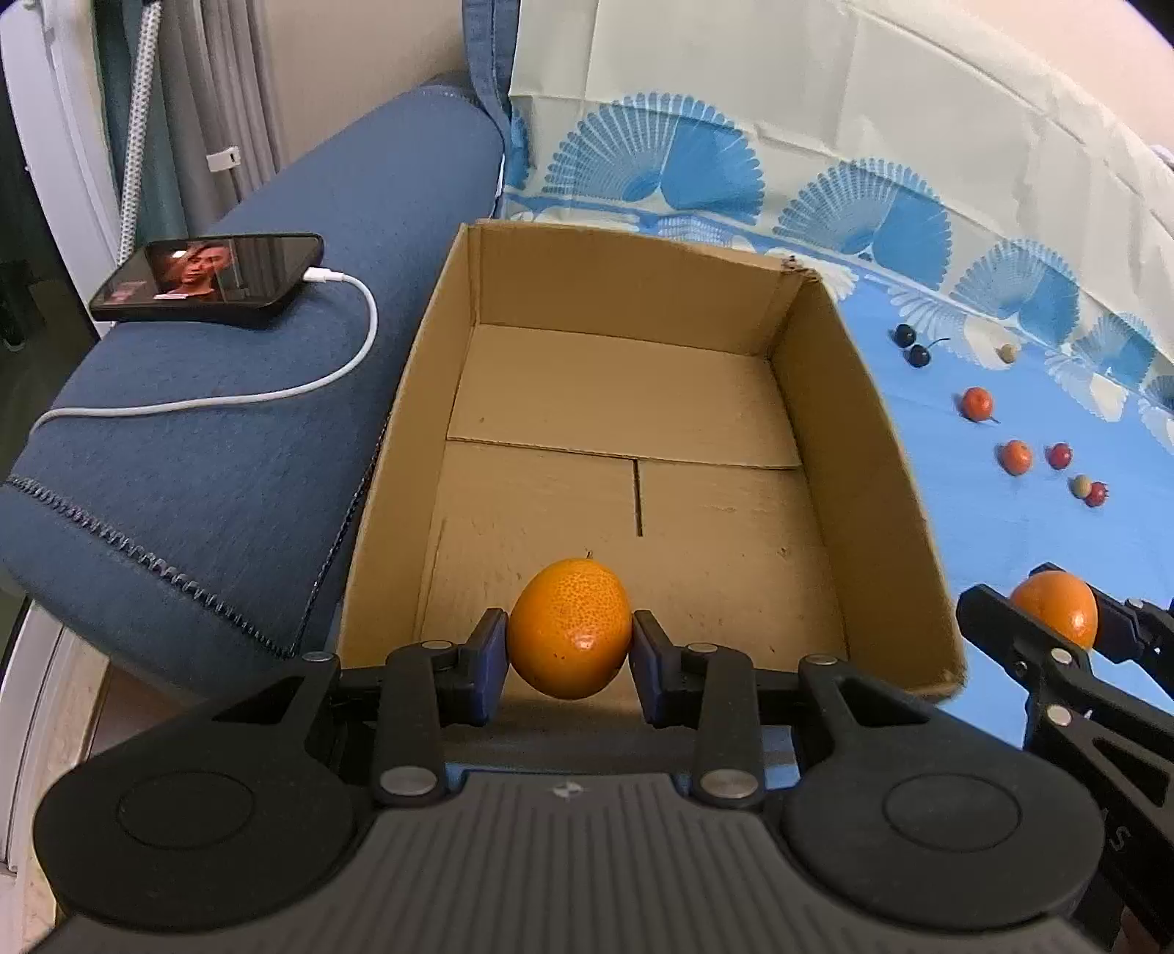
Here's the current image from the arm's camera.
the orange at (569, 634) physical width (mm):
31
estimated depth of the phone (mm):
252
